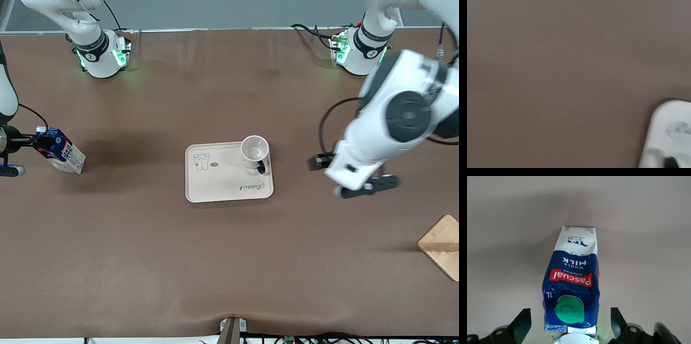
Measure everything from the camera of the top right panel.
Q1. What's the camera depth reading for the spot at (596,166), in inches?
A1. Around 19.6in

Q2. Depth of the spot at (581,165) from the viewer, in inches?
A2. Around 19.6in

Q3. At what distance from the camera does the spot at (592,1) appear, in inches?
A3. Around 17.2in

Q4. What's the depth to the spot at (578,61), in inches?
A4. Around 18.0in

